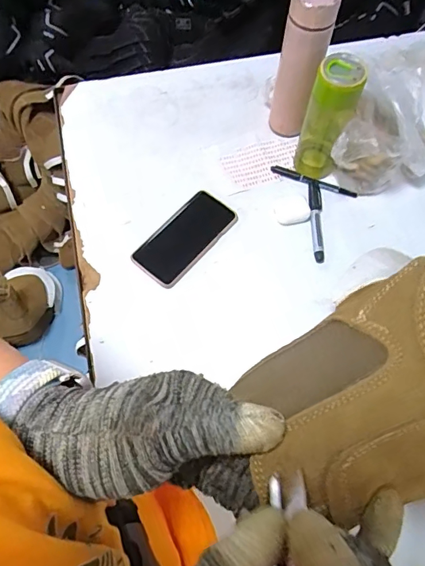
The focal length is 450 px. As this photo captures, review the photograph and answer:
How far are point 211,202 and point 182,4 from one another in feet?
3.407

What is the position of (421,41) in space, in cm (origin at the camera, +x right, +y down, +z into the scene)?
(42.7, -49.4, 92.7)

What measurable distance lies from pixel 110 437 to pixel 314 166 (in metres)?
0.618

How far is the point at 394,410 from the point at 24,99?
149.2 cm

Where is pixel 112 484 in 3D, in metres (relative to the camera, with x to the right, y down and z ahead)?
(-0.047, 0.094, 0.213)

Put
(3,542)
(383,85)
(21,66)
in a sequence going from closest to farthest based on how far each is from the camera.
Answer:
(3,542) < (383,85) < (21,66)

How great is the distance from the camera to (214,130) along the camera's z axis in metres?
0.796

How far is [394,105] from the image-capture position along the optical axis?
68.2 centimetres

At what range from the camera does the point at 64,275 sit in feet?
5.205

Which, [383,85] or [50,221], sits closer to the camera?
[383,85]

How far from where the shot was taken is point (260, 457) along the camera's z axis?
0.710 feet

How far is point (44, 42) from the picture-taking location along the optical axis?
1438 mm

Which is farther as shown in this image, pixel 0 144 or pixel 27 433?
pixel 0 144

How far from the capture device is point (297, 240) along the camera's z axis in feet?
2.279

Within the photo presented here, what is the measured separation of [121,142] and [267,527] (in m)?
0.704

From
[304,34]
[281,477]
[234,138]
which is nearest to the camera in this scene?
[281,477]

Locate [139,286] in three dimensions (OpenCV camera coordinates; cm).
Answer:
(-10.4, 0.5, 65.3)

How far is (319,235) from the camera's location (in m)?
0.700

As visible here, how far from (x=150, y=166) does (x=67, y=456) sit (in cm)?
60.5

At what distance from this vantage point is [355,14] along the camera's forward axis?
61.84 inches

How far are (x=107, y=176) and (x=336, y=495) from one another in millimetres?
642

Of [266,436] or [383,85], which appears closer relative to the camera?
[266,436]

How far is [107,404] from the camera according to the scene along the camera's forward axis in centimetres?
22.6
